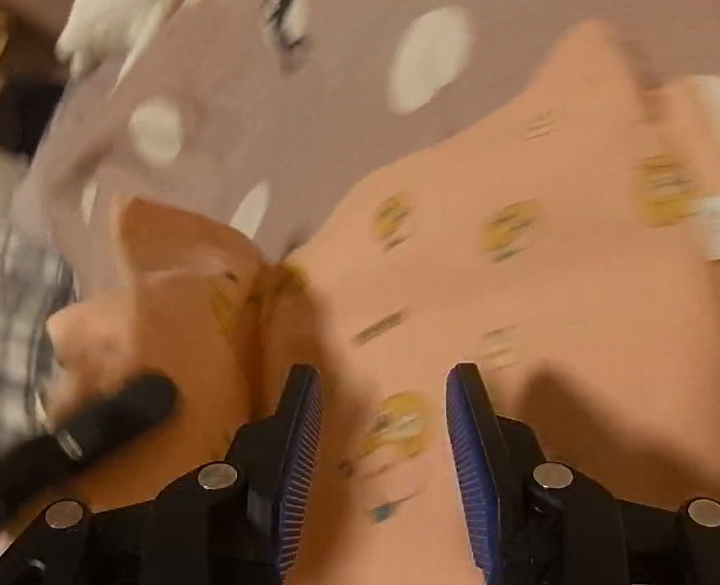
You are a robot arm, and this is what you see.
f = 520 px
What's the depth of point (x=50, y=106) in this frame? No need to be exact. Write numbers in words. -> One hundred eighteen centimetres.
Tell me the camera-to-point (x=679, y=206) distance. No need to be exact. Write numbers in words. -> Twelve centimetres.
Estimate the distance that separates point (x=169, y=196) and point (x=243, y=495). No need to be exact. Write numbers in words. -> Forty-seven centimetres.
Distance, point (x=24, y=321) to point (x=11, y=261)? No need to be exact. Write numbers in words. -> Nineteen centimetres.
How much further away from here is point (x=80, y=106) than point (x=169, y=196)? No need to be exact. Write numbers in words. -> Forty-one centimetres.
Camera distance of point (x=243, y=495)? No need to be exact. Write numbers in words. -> Eight centimetres.
